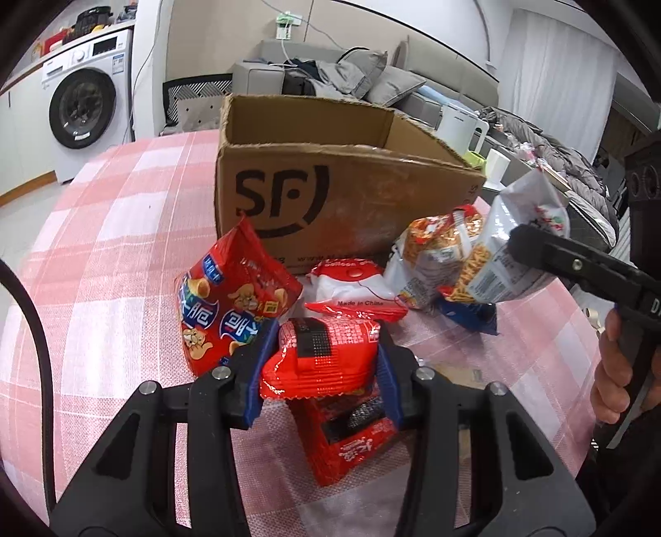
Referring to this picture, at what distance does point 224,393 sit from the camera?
0.069 metres

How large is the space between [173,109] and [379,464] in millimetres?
2527

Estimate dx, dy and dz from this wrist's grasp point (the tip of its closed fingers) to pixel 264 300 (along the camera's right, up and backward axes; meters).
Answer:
(-0.038, 0.009, -0.029)

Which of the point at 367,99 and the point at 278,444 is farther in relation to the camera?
the point at 367,99

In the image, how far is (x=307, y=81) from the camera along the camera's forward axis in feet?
4.244

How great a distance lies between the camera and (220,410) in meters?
0.060

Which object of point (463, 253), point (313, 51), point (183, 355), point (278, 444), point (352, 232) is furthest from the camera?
point (313, 51)

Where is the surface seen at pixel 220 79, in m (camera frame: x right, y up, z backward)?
(-0.921, 1.590, -1.691)

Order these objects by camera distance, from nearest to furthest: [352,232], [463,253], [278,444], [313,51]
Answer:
[278,444] → [463,253] → [352,232] → [313,51]

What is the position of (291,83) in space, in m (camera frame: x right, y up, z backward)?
(-0.195, 1.030, -1.216)

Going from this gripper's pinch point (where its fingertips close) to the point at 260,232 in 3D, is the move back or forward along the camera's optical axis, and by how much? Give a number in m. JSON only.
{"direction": "forward", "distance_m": 0.066}

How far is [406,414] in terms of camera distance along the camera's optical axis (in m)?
0.062

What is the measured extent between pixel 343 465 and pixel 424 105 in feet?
7.955

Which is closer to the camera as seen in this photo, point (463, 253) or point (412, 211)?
point (463, 253)

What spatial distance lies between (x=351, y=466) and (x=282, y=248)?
0.580 feet

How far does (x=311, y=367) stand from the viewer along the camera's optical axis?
0.304ft

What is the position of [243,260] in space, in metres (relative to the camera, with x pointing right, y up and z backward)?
(-0.048, -0.001, -0.145)

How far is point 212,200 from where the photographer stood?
30.1 cm

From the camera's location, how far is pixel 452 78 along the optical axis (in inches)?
91.80

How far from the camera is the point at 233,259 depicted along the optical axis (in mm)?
139

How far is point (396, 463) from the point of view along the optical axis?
13.0cm

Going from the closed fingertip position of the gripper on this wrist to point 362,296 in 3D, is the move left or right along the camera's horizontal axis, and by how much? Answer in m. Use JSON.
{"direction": "right", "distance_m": 0.030}

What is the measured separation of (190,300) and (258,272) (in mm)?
47

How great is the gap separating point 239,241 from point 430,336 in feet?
0.604

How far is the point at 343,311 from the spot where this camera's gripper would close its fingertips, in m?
0.056

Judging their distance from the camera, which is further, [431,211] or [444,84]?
[444,84]

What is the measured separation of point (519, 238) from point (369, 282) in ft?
0.400
